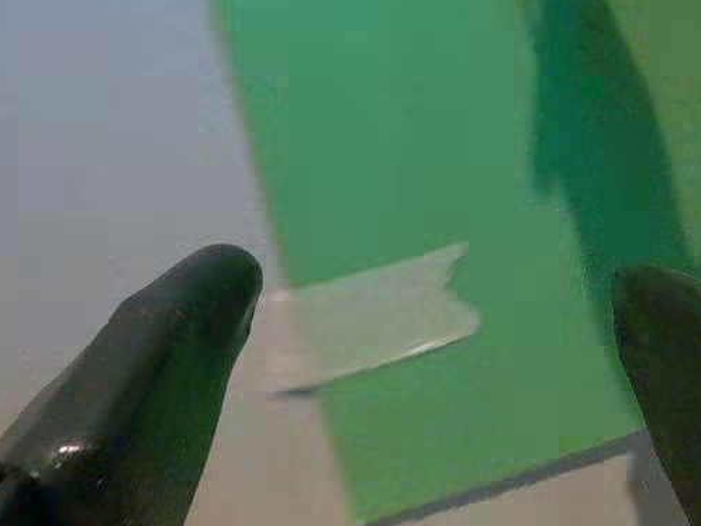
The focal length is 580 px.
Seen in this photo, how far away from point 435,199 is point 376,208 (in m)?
0.02

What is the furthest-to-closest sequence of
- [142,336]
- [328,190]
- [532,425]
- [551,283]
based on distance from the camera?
1. [532,425]
2. [551,283]
3. [328,190]
4. [142,336]

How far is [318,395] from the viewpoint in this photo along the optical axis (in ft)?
0.81

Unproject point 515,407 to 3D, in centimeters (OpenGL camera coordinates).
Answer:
(7.8, -6.8, -26.9)

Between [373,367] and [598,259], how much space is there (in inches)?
4.10

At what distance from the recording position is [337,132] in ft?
0.64

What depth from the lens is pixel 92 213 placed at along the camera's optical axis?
0.20m

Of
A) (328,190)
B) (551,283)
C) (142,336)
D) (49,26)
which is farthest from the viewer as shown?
(551,283)

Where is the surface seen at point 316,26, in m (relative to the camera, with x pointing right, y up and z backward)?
(-0.011, 0.075, -0.178)

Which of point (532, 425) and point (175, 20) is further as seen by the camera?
point (532, 425)

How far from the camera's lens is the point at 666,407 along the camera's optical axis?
81 mm

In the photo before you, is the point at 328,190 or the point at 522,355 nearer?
the point at 328,190

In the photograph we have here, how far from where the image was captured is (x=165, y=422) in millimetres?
68

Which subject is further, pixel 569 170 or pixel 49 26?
pixel 569 170

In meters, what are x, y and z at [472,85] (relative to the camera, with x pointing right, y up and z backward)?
(0.042, 0.062, -0.195)

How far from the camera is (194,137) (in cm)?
19.0

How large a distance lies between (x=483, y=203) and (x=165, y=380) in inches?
6.64

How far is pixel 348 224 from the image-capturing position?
0.699ft

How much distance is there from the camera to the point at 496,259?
22.7 cm

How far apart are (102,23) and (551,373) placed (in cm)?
22.5

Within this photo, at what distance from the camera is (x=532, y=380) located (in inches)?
10.32

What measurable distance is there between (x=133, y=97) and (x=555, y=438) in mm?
244

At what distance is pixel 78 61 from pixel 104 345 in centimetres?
13.8
